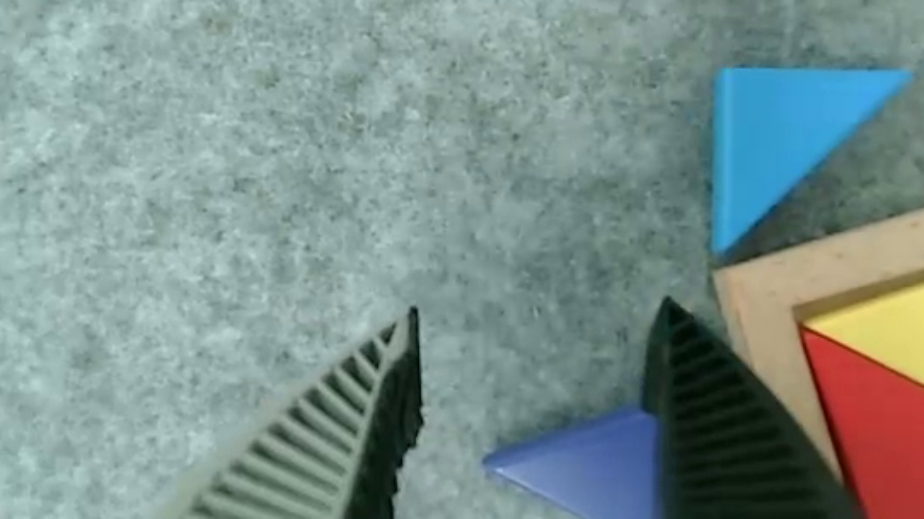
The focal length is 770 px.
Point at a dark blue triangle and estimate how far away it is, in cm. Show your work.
Position in the image: (580, 472)
Opposite edges: (564, 507), (611, 414)
Apparent size = sqrt((611 - 564)^2 + (507 - 414)^2) = 104 px
True size: about 2.0 cm
Depth = focal length * true size / apparent size = 770 * 2.0 / 104 = 14.8 cm
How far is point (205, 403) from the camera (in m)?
0.16
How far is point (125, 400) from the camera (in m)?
0.16
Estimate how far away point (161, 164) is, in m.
0.17
